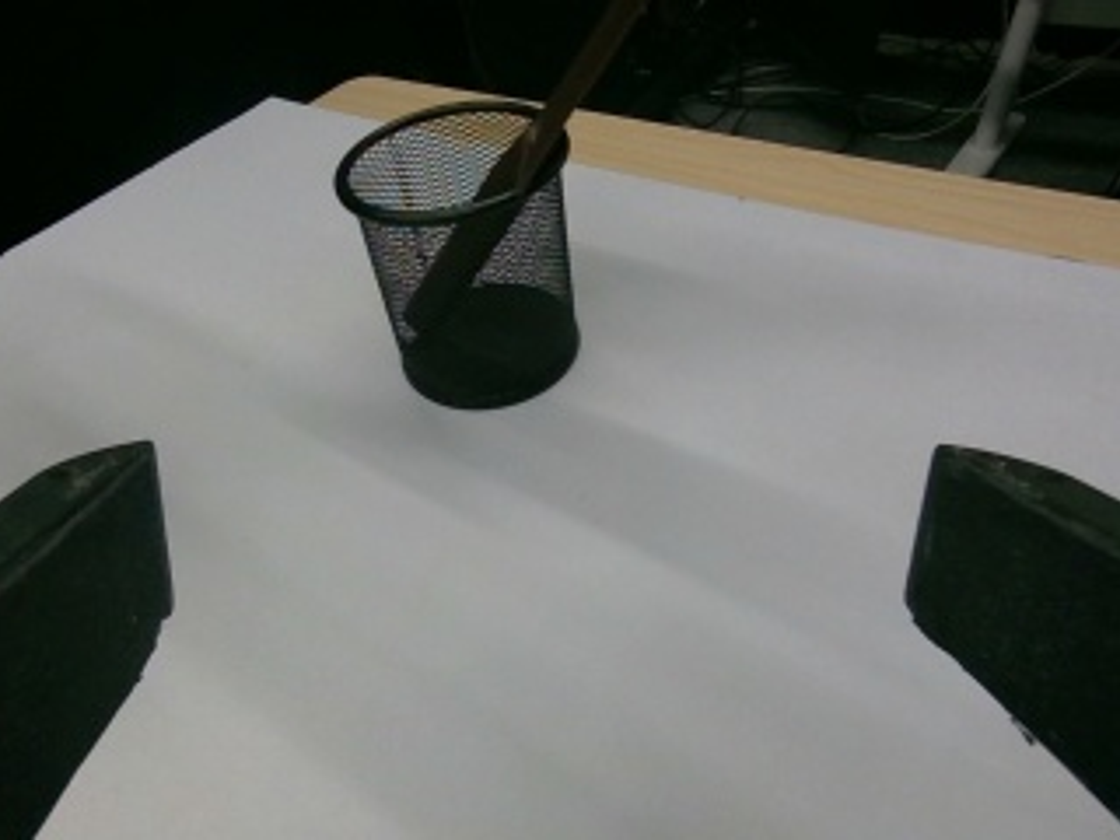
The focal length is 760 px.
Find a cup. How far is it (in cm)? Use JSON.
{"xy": [477, 260], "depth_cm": 27.6}
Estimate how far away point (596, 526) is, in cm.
27.8
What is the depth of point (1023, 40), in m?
1.286
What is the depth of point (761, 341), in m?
0.329
